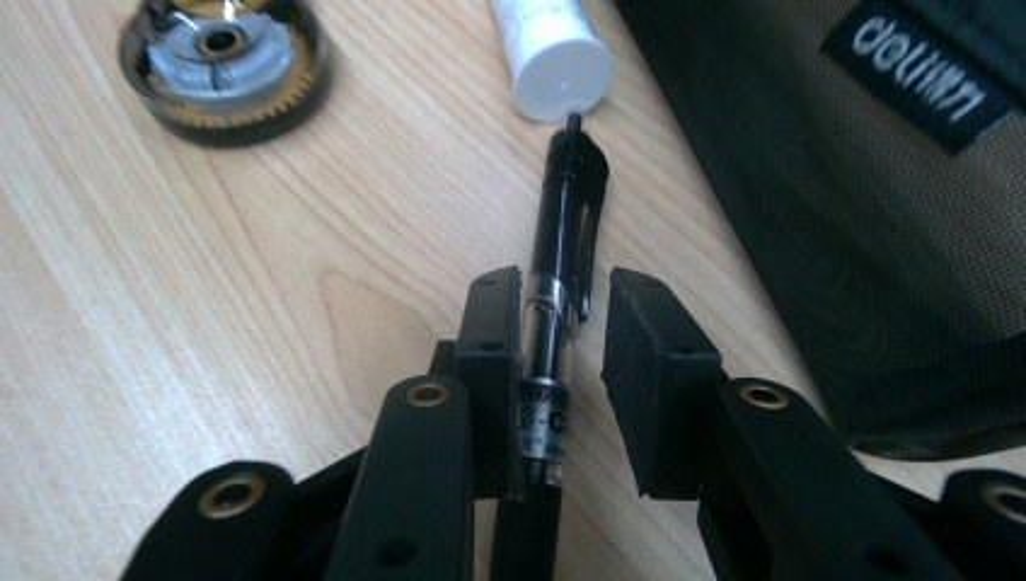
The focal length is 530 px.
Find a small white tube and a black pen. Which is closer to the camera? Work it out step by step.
Small white tube: pixel (557, 54), depth: about 12.8 cm
Black pen: pixel (557, 306), depth: about 9.6 cm
Compare the depths: 9.6 < 12.8
Answer: black pen
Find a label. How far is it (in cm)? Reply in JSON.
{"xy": [911, 66], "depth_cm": 7.1}
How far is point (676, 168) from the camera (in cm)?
14.4
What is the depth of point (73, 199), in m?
0.13
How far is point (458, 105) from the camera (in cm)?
14.9
